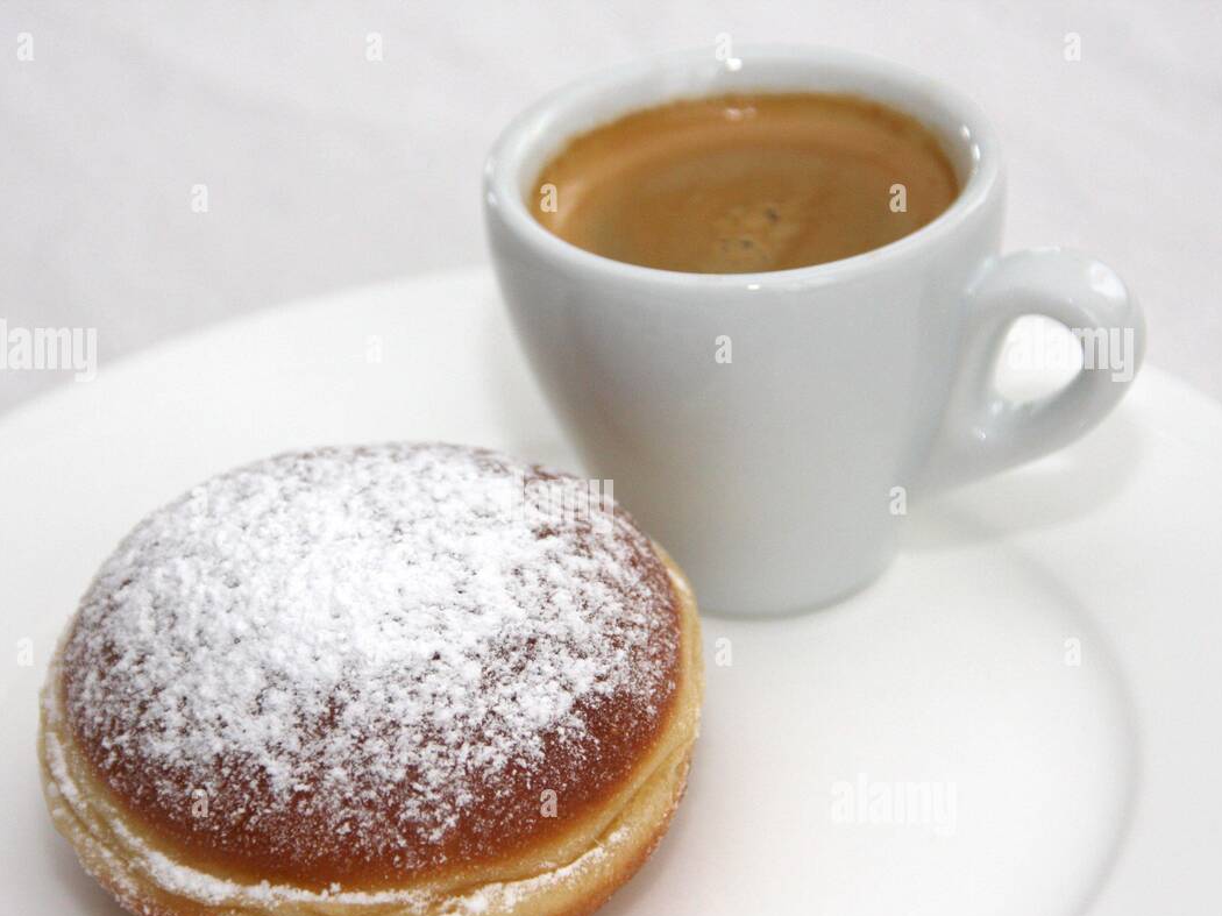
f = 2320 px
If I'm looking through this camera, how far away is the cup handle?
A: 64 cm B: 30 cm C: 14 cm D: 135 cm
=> B: 30 cm
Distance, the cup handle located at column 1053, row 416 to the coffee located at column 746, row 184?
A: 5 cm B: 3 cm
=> A: 5 cm
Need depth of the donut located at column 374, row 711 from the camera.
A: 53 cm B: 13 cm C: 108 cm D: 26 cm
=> D: 26 cm
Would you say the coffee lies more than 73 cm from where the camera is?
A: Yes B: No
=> B: No
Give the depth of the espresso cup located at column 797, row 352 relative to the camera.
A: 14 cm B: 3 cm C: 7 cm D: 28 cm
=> D: 28 cm
